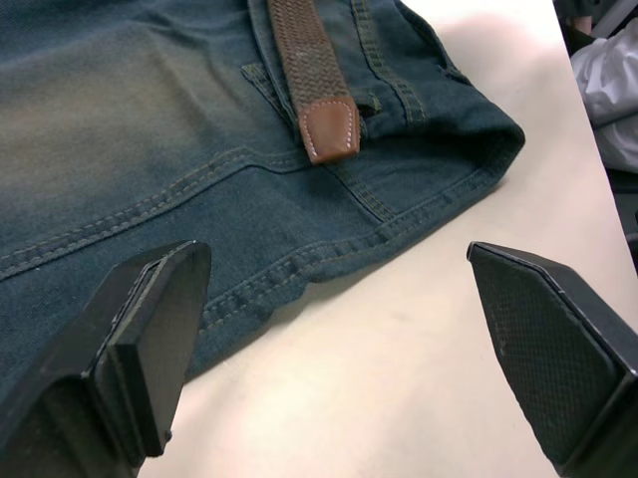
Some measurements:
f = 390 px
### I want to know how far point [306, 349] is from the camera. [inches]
The camera is 6.5 inches from point [306, 349].

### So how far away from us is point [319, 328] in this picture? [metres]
It's 0.170 metres away.

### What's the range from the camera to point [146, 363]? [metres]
About 0.061 metres from the camera.

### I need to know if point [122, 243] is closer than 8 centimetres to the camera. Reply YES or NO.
NO

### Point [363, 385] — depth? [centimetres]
Close to 15.9 centimetres.

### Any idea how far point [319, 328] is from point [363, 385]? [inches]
Roughly 1.2 inches.

